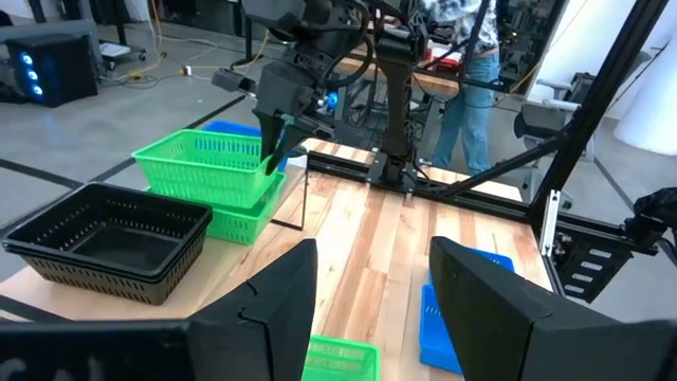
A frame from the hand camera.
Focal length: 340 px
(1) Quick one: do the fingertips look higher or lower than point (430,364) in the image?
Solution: higher
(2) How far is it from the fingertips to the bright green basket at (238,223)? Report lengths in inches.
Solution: 13.1
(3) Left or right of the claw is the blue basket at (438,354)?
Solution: right
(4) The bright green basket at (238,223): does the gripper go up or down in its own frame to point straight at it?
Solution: down
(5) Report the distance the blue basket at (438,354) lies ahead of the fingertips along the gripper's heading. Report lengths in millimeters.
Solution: 272
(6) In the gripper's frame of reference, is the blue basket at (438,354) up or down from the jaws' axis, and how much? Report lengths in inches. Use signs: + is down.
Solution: 12.4
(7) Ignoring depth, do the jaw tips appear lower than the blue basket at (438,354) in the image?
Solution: no
